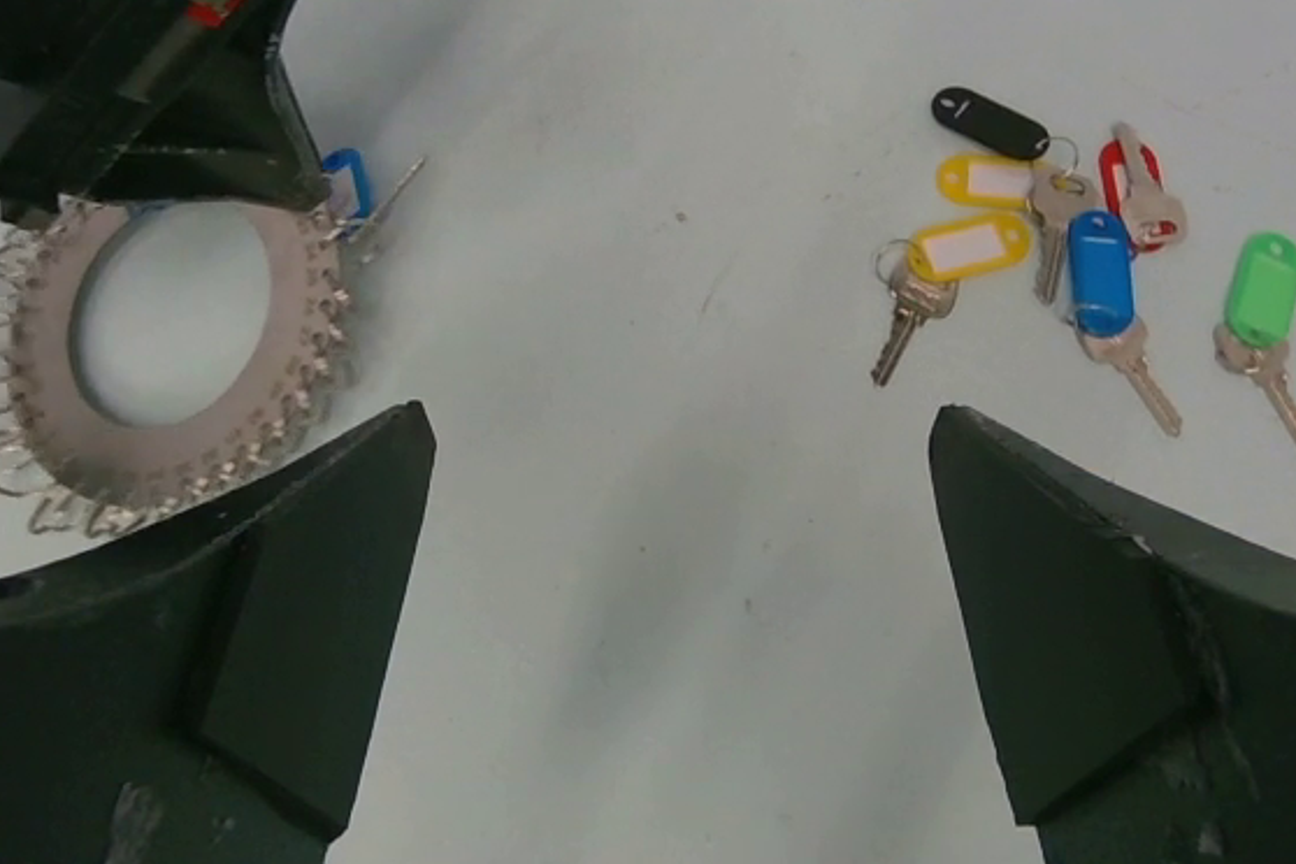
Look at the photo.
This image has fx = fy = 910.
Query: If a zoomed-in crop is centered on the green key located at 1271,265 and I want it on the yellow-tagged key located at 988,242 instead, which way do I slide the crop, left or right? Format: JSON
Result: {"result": "left"}
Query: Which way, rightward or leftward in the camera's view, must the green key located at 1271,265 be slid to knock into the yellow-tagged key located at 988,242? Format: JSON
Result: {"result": "leftward"}
